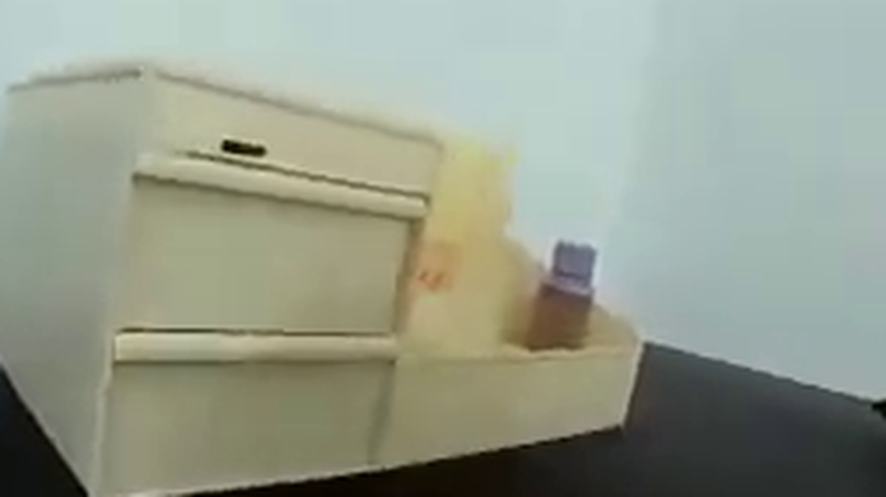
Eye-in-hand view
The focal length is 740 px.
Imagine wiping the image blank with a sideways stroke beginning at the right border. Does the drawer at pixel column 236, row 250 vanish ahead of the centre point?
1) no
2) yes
1
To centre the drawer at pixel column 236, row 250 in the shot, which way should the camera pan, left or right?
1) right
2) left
2
